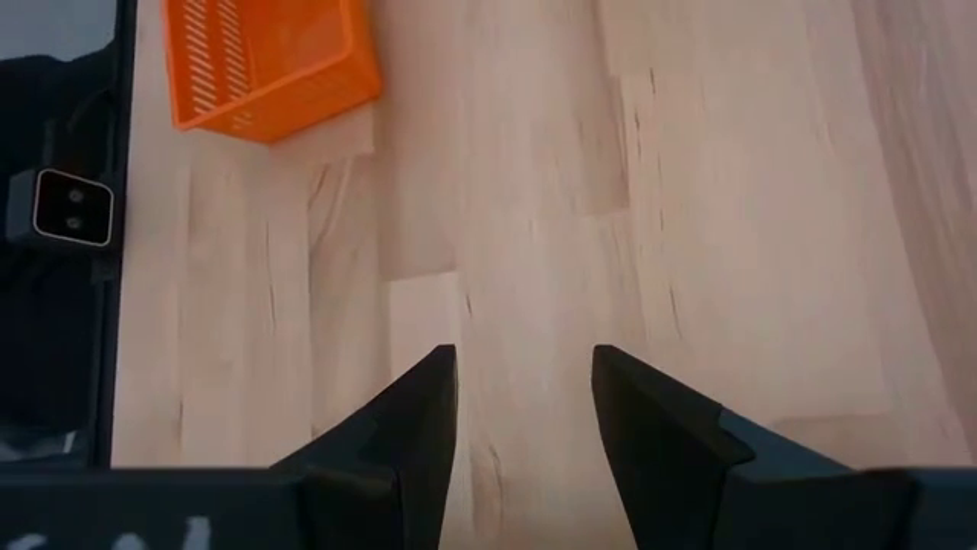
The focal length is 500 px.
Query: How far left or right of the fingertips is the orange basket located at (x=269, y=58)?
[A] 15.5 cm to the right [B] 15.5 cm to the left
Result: B
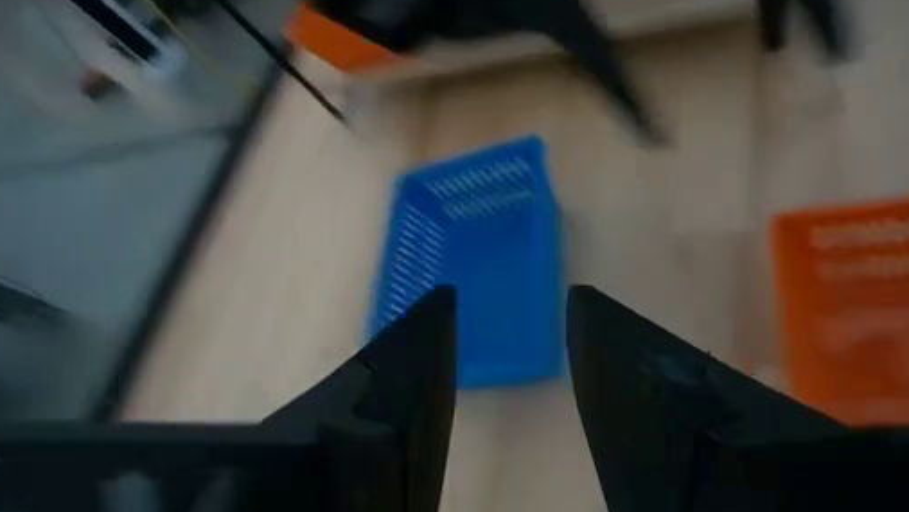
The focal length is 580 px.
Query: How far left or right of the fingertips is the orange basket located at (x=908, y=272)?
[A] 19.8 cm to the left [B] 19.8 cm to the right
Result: B
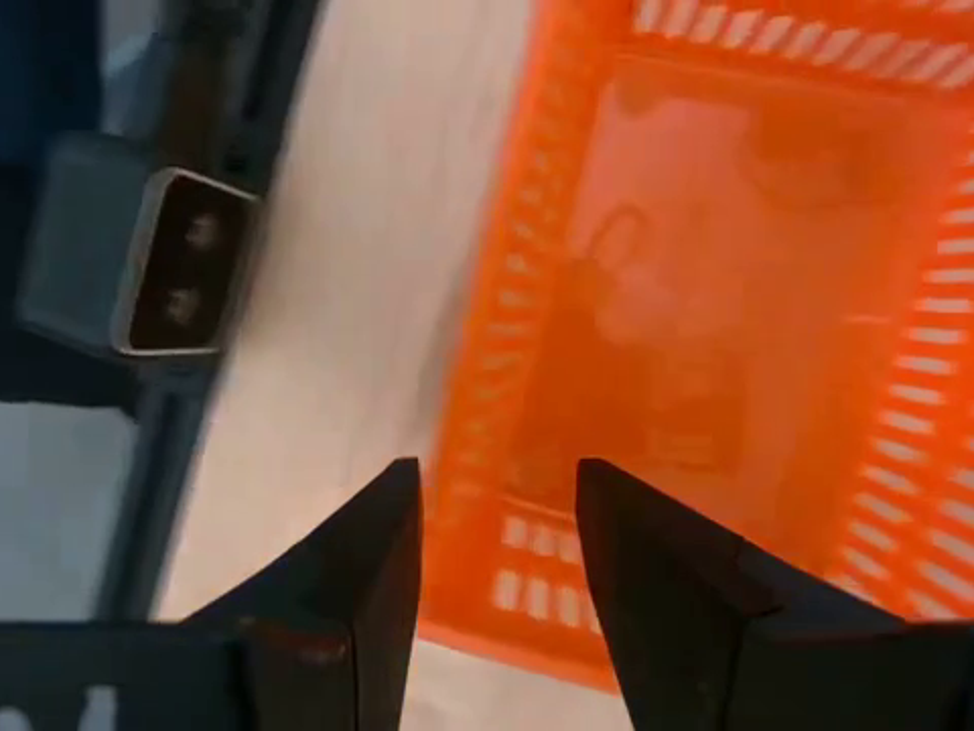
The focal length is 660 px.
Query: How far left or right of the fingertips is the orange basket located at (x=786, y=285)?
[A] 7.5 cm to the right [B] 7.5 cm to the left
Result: A
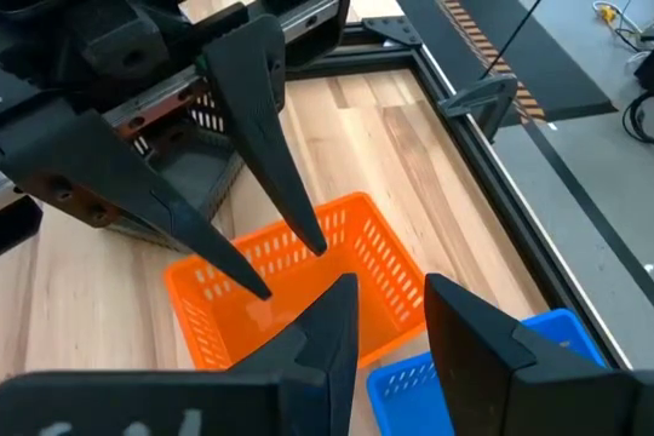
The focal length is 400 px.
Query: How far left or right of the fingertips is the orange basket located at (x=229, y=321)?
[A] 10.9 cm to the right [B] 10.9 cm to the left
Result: B
